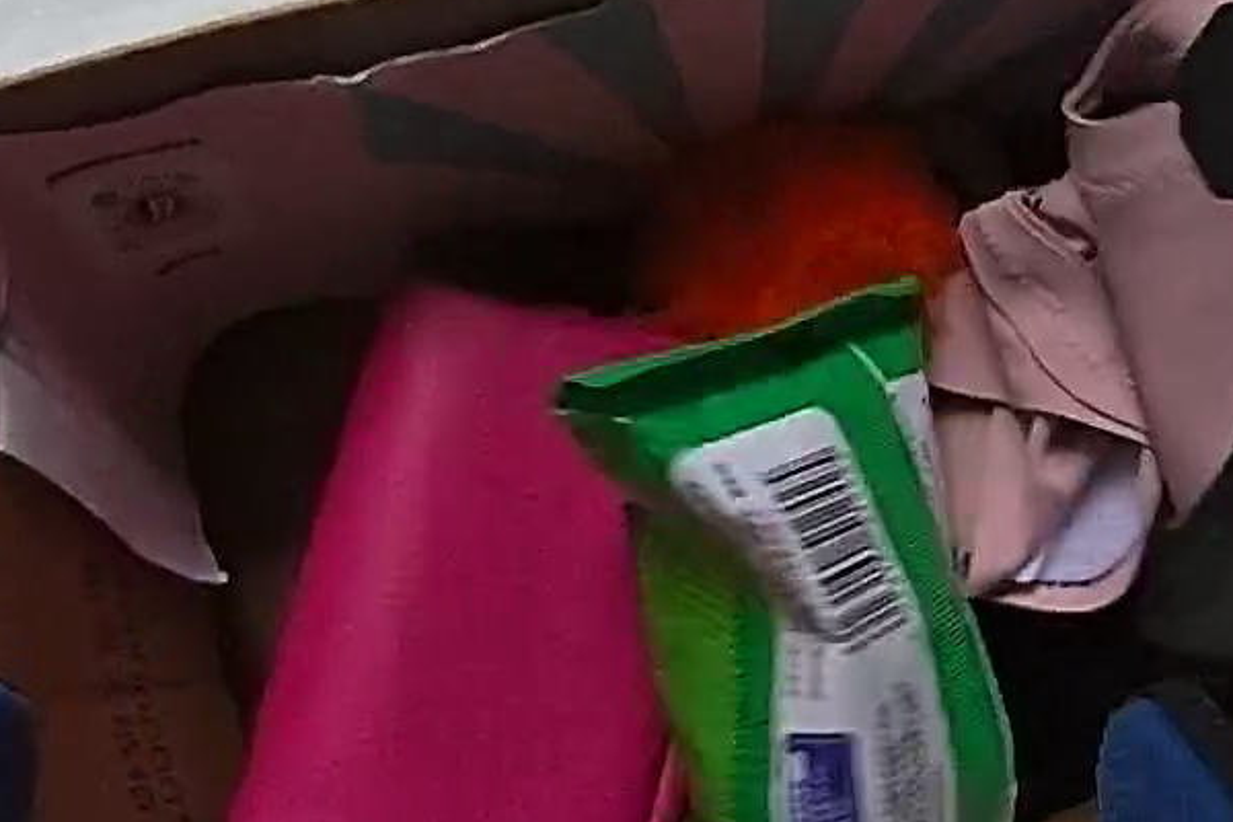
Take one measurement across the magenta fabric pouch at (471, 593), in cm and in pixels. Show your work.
Real size ≈ 5.3 cm
Edge pixels: (305, 548), (642, 641)
Apparent size = √((642 - 305)² + (641 - 548)²) = 350 px
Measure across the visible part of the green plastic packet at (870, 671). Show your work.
Real size ≈ 4.6 cm
Edge pixels: (671, 720), (981, 645)
Apparent size = √((981 - 671)² + (720 - 645)²) = 319 px
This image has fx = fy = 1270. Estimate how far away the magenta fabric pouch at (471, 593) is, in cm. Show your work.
Depth = focal length · real size / apparent size = 1270 · 5.3 / 350 = 19.2 cm
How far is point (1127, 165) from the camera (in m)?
0.166
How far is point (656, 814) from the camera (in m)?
0.181
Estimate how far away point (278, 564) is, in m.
0.232
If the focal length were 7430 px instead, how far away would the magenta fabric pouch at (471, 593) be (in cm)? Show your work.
Depth = focal length · real size / apparent size = 7430 · 5.3 / 350 = 112.5 cm
